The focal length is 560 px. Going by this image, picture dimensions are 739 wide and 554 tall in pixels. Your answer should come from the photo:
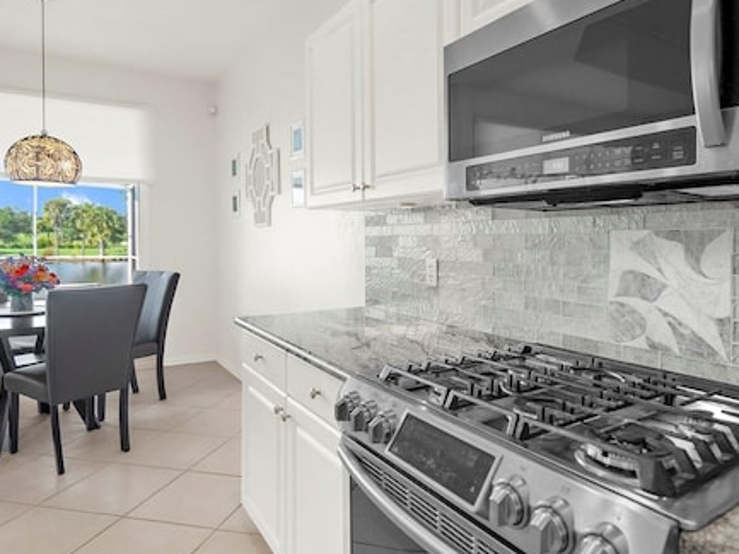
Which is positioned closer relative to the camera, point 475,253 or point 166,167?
point 475,253

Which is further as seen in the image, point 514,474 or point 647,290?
point 647,290

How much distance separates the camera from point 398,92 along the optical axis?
174 cm

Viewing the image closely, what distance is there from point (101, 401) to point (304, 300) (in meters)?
1.46

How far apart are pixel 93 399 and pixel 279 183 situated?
6.03ft

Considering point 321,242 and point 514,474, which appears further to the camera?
point 321,242

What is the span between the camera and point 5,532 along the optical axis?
2.45 meters

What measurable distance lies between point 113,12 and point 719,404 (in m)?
4.22

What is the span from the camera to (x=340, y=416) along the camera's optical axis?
1.34 m

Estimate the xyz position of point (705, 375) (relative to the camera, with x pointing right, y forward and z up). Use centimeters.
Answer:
(76, 123, -22)

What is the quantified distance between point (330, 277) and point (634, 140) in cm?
232

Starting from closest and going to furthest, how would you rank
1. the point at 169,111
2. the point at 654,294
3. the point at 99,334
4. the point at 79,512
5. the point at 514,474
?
the point at 514,474 → the point at 654,294 → the point at 79,512 → the point at 99,334 → the point at 169,111

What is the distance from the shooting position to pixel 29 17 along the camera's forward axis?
3.94 metres

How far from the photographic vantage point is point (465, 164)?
1.39 m

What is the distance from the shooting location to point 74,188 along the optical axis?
5107 mm

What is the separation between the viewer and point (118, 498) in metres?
2.73

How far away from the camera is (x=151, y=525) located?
2467 mm

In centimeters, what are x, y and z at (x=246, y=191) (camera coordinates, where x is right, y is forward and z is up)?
(-99, 456, 70)

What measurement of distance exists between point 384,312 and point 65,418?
266cm

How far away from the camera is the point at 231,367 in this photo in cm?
505

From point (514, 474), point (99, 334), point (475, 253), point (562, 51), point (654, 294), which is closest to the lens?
point (514, 474)

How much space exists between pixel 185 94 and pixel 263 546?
14.2ft

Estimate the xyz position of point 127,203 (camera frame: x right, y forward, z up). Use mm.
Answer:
(-2263, 5364, 701)
